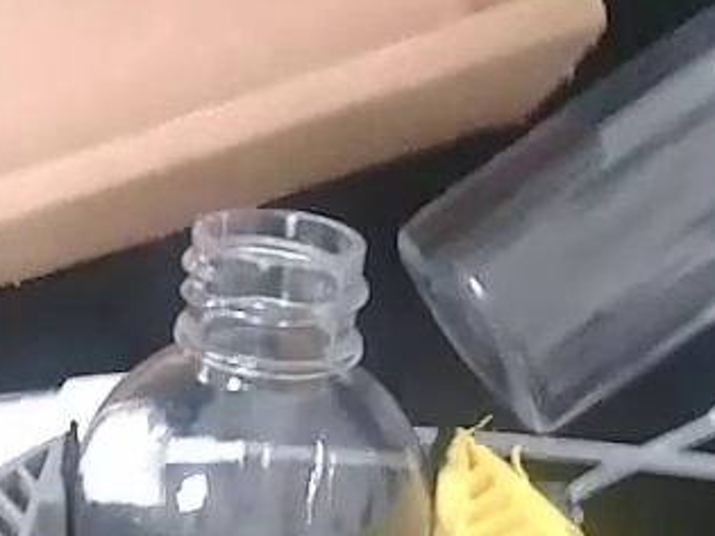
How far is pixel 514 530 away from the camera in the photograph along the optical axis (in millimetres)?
116

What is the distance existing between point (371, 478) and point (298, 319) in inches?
0.78

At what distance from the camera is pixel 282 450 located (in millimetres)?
113

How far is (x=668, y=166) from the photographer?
17.8 centimetres

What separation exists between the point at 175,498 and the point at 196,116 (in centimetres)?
5.8

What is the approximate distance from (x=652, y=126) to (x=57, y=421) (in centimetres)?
11.5

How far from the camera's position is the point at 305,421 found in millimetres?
115

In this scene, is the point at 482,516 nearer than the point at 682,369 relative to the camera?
Yes

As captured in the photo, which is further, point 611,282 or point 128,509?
point 611,282

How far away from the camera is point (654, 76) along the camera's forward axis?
189 mm

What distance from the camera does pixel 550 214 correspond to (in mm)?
178

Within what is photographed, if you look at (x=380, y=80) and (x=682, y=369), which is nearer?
(x=380, y=80)

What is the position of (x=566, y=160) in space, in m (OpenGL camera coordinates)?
(0.035, 0.018, -0.183)

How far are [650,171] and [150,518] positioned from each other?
0.106m

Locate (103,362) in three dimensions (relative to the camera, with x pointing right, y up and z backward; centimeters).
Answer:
(-5.0, -1.8, -19.7)

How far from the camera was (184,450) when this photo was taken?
11.2 centimetres

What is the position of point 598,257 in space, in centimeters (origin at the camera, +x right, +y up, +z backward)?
(3.9, 0.1, -17.6)

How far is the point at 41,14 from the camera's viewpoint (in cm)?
20.9

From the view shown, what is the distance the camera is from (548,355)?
0.570 ft

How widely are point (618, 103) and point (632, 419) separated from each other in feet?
0.194

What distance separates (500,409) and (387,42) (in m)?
0.075
